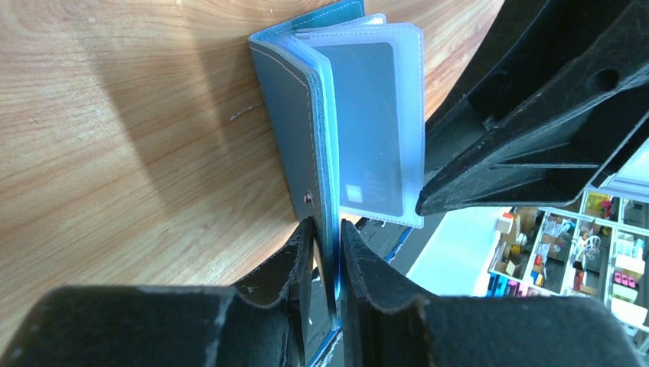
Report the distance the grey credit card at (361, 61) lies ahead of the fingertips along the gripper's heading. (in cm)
Around 3.6 cm forward.
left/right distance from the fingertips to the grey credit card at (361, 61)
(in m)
It's 0.013 m to the right.
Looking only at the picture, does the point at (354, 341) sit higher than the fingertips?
No.
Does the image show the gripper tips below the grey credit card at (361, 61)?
Yes.
